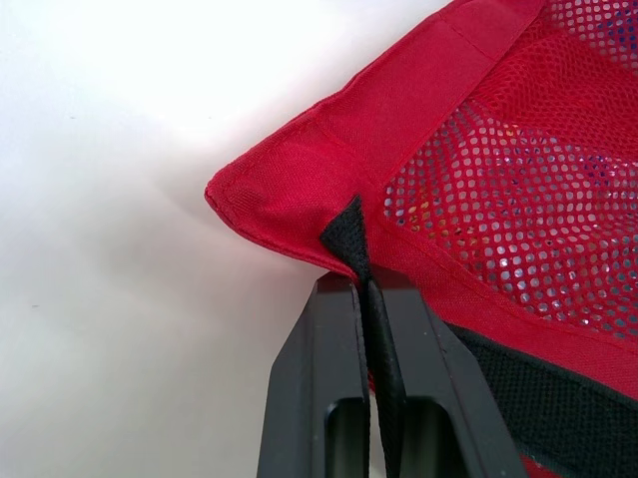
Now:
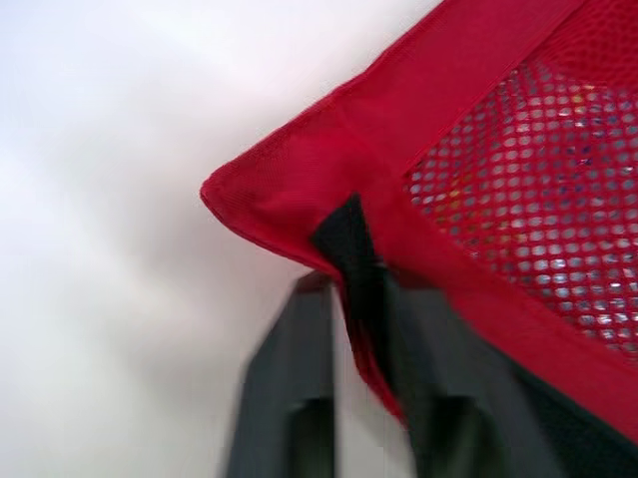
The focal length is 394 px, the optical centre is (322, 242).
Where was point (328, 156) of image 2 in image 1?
moved
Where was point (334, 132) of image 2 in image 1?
moved
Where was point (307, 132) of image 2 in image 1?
moved
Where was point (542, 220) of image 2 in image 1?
moved
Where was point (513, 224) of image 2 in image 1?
moved
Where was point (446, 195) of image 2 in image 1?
moved
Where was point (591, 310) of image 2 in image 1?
moved
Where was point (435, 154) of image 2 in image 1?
moved
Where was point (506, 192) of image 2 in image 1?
moved
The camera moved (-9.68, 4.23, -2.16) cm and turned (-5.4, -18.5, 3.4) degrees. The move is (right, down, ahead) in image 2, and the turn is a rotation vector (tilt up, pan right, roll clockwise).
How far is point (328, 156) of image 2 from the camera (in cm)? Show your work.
Same point in image 1: it moved, so can't triangulate
Depth by eye ≈ 10.6 cm
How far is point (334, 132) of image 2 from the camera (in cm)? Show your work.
Same point in image 1: it moved, so can't triangulate
Depth by eye ≈ 10.9 cm
